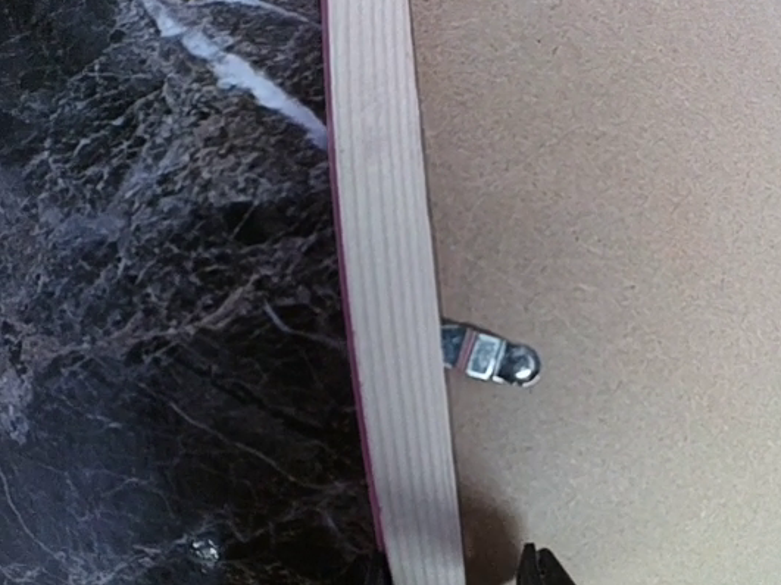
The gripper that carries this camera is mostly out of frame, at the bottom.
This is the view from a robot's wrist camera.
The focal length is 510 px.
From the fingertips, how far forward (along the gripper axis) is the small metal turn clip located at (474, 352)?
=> About 1.0in.
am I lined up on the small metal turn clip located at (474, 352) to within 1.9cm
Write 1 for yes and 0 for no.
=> 0
